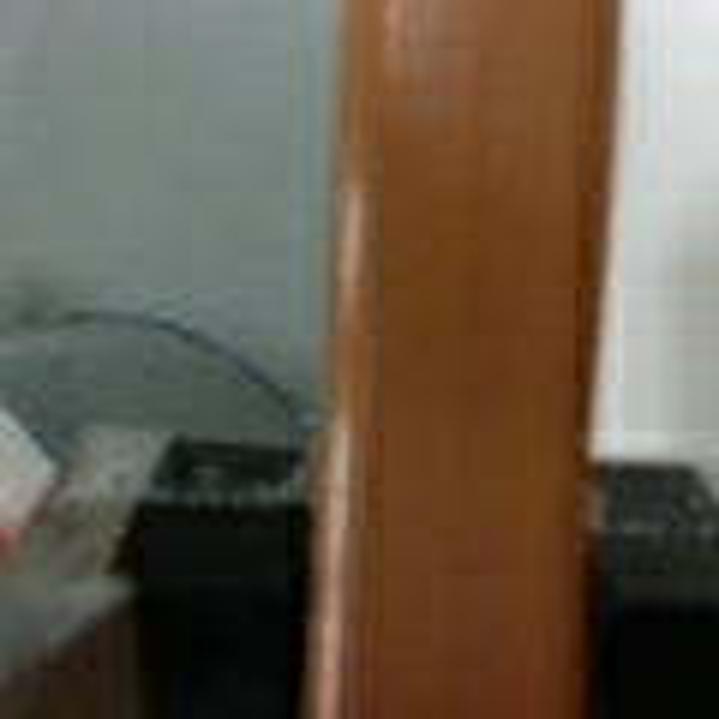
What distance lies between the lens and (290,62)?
8.78 inches

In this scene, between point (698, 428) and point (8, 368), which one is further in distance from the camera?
point (8, 368)

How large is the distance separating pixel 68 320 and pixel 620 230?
0.17 meters

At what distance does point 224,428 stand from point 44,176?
0.10 metres

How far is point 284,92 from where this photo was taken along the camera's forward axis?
0.23 m

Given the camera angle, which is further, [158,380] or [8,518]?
[158,380]

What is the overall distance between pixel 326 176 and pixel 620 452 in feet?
0.32

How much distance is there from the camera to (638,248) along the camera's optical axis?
0.17 meters

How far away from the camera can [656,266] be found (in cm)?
16.5

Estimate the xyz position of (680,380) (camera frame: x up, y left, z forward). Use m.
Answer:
(0.001, -0.053, 0.167)

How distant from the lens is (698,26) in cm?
15.7

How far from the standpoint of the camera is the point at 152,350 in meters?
0.25

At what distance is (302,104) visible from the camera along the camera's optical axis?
0.731ft

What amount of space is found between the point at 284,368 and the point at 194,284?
0.122 feet

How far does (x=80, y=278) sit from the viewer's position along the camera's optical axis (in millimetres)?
270

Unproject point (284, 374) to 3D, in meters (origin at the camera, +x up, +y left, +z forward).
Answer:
(0.003, 0.027, 0.233)

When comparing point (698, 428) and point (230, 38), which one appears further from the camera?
point (230, 38)

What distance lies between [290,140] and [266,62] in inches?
0.79

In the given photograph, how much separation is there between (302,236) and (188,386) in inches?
2.09

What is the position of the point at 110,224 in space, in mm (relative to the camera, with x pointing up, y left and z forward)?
(47, 79, 261)

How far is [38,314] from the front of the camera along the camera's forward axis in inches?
11.10
